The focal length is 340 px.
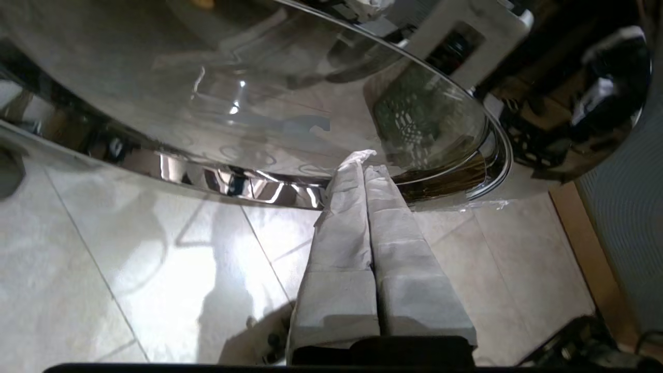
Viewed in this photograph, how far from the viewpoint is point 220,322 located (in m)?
0.834

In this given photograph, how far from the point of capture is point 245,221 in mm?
892

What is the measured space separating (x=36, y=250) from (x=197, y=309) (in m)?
0.356

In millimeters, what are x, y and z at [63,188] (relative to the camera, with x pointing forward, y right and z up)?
(755, -581, 2)

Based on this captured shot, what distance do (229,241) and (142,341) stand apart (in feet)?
0.949

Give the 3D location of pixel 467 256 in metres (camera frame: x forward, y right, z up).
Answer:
(1.126, 0.478, -0.224)

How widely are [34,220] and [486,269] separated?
1255 millimetres

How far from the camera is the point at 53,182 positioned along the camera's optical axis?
74.9 cm

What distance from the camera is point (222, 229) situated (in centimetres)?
86.7

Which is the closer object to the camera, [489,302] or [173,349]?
[173,349]

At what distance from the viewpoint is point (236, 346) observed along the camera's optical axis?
0.839 metres

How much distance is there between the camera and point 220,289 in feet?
2.770

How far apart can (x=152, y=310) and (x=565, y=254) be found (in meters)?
1.390

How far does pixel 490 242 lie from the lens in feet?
3.817

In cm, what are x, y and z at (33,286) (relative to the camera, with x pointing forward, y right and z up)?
(71.4, -61.2, -20.4)

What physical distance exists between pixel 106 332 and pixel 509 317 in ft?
3.824

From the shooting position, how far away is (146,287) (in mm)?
786

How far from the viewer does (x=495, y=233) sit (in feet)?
3.874

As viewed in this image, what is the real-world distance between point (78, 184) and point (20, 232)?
0.466 ft

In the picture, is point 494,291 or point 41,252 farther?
point 494,291

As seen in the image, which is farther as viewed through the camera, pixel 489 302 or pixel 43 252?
pixel 489 302
